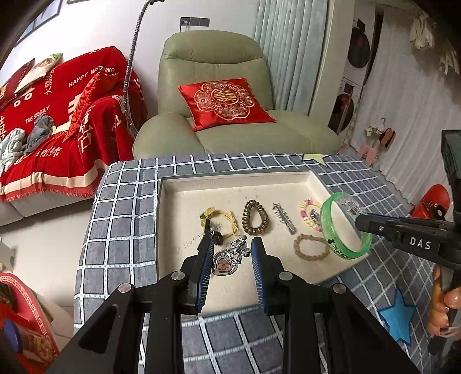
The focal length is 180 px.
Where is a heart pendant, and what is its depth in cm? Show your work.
Location: (224, 264)
Edges: (225, 249), (238, 267)
Size in the image = √((238 - 225)² + (267 - 249)²) = 22 px
Physical size ≈ 1.6 cm
Distance = focal length × physical size / size in the image = 180 × 1.6 / 22 = 13.1 cm
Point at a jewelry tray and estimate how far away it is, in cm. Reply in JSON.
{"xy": [184, 247], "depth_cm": 22.2}
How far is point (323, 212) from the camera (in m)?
0.156
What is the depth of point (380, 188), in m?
0.398
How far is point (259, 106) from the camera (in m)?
0.860
